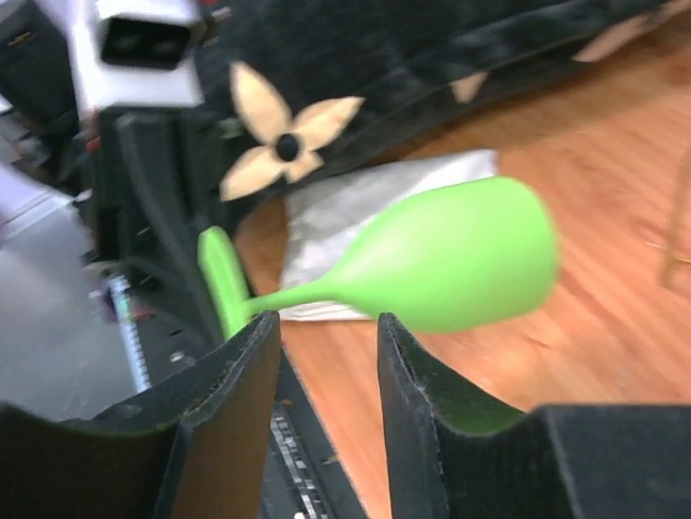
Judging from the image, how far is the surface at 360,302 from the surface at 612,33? 456 millimeters
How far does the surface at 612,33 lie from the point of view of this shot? 494 millimeters
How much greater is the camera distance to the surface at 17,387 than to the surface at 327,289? 348 millimeters
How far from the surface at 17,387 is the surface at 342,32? 552 millimeters
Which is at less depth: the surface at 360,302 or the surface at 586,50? The surface at 360,302
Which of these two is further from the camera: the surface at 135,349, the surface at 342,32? The surface at 135,349
